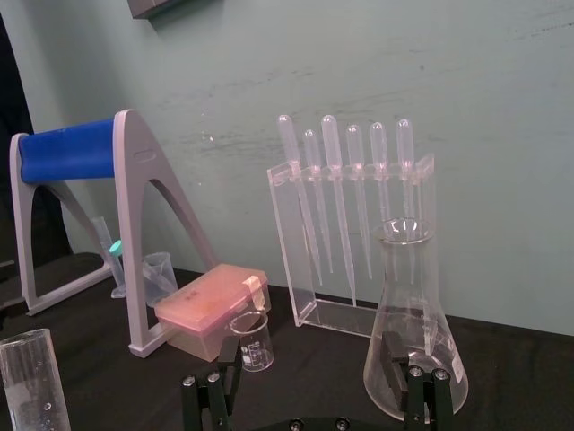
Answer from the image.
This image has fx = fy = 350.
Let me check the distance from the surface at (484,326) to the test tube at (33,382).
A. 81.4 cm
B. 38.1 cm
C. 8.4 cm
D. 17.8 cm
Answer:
B
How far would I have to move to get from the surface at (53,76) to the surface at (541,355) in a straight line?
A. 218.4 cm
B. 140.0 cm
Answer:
B
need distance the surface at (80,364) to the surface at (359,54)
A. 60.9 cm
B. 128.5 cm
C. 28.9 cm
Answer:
A
